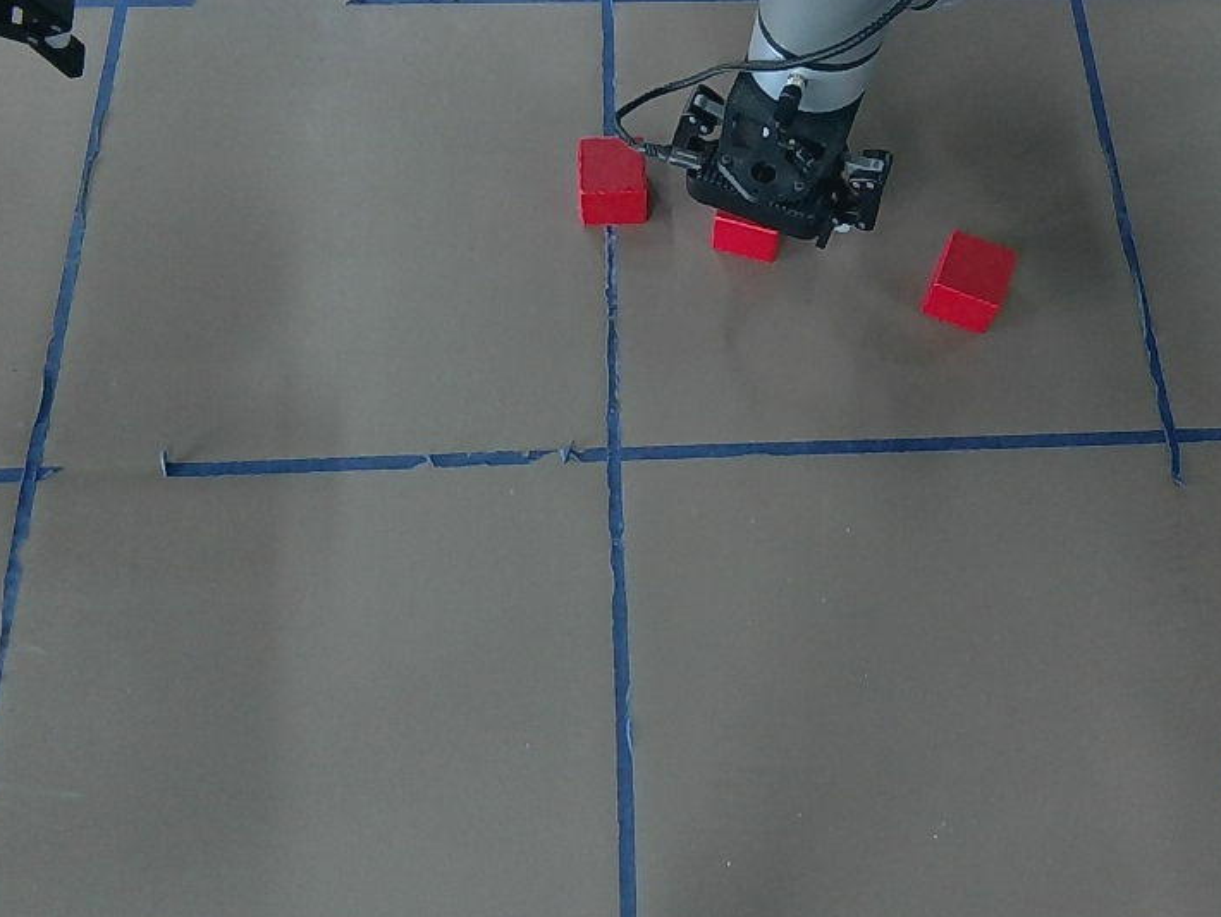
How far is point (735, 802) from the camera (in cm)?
74.7
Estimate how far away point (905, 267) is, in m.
0.906
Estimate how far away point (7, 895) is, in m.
0.708
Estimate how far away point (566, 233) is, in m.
0.904
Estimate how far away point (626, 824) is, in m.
0.739
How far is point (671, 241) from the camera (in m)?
0.903
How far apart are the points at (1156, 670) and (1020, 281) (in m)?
0.291
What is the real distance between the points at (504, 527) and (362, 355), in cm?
16.6
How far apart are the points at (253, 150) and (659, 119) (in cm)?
31.7
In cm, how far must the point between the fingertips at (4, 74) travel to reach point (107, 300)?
22.9
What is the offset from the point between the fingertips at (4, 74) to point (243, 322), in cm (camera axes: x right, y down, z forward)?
6.5, 14.3, 18.6
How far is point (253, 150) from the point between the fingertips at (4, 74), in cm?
25.0
